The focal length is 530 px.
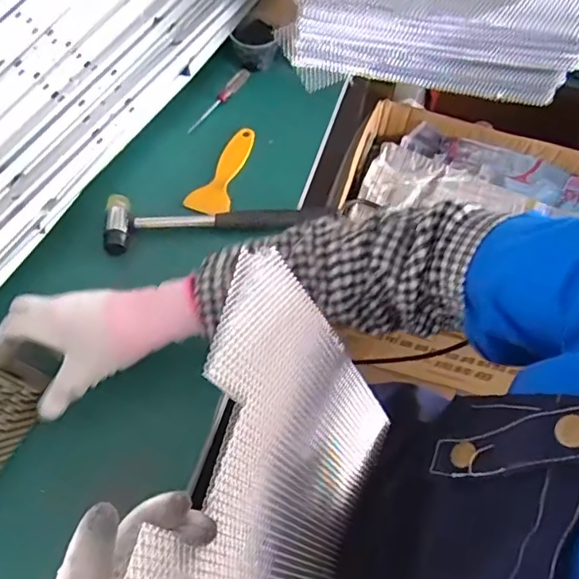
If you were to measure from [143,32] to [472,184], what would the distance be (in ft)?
1.672

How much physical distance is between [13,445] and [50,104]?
327 mm

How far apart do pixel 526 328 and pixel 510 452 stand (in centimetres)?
8.4

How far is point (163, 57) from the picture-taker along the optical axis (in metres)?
0.612

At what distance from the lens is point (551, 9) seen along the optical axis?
0.579 m

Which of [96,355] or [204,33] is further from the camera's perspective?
[204,33]

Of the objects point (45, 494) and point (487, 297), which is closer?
point (487, 297)

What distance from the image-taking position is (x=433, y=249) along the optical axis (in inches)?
15.46

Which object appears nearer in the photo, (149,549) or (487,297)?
(149,549)

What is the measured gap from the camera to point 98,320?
43.6 centimetres

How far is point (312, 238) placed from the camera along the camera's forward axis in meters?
0.433

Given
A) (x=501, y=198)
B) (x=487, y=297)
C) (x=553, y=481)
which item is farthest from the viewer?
(x=501, y=198)

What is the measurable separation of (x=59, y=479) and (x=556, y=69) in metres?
0.691

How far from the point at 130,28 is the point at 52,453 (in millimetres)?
453

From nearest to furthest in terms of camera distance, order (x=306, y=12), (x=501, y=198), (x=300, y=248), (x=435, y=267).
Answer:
(x=435, y=267), (x=300, y=248), (x=306, y=12), (x=501, y=198)

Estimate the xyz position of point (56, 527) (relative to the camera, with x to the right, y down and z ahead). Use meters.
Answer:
(-0.203, 0.207, 0.461)

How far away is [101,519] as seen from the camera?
0.241 meters

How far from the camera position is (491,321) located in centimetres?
34.6

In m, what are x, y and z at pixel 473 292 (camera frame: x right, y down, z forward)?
(0.123, 0.002, 0.355)

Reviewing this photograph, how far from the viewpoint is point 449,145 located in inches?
33.79

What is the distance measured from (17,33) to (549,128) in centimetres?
88.1

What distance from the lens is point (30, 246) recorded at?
52.6 centimetres

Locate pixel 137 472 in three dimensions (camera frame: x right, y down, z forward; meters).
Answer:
(-0.140, 0.169, 0.487)
